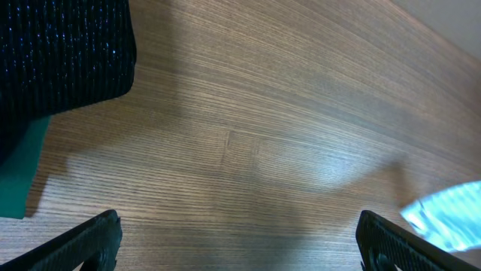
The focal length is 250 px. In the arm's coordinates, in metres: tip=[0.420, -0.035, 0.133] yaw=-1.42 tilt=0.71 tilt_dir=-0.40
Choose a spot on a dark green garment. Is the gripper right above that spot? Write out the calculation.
Dark green garment: at (15, 181)
Spot straight below the gripper: (174, 190)
Gap right in the picture ≈ -0.111 m
Gap up in the picture ≈ 0.011 m
Picture right, in the arm's axes = (cos(yaw), sin(yaw)) = (cos(-1.42), sin(-1.42)) = (0.150, -0.989)
Picture up, in the arm's axes = (-sin(yaw), cos(yaw)) = (0.989, 0.150)
Move = gap right · picture right + gap up · picture up = -0.111 · (0.150, -0.989) + 0.011 · (0.989, 0.150) = (-0.006, 0.111) m
Goal = tip + move = (0.420, -0.035) + (-0.006, 0.111) = (0.414, 0.076) m
Distance to move = √((-0.006)² + 0.111²) = 0.111 m
Lined up (within 0.02 m)? 0.111 ≥ 0.02, so no
